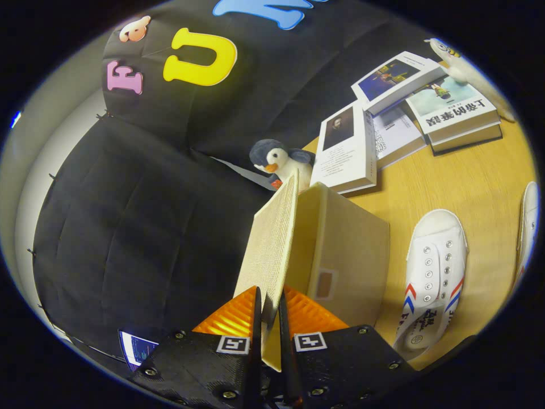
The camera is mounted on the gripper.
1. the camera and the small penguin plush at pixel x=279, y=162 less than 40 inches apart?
yes
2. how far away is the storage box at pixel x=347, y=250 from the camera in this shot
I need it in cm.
I'd say 19.4 centimeters.
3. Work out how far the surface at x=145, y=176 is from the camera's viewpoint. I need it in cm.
Roughly 84.1 centimeters from the viewpoint.
